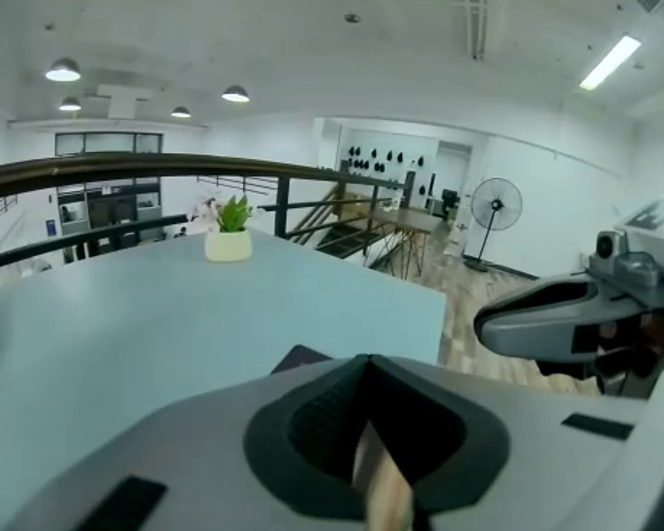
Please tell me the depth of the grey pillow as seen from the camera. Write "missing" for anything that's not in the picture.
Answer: missing
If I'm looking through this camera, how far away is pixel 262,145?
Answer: About 5.00 m.
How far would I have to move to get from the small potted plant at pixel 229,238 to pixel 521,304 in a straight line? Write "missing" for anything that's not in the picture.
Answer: The distance is about 0.58 m.
